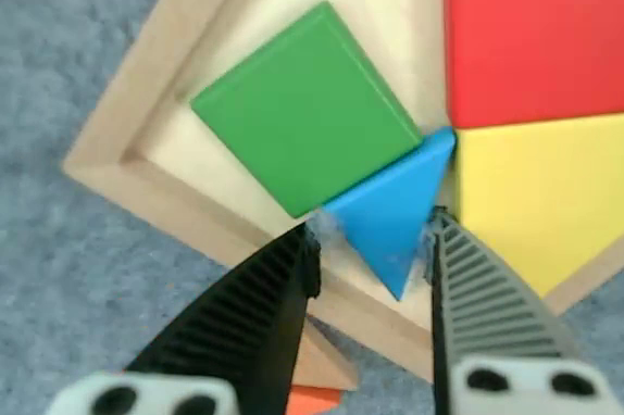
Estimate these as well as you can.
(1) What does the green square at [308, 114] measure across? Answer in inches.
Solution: 1.4 in.
